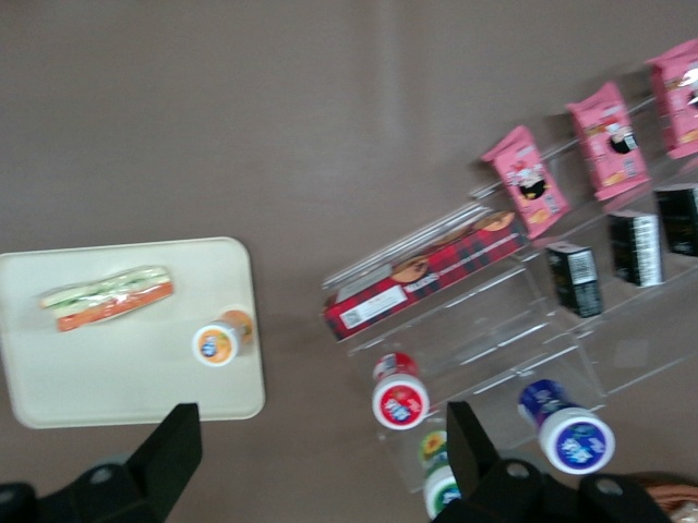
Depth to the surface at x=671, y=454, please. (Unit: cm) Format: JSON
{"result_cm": 60.0}
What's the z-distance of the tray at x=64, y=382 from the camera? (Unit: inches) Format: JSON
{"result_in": 24.4}
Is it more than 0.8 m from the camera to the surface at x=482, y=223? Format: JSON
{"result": false}
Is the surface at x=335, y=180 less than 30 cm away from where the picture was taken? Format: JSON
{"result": false}
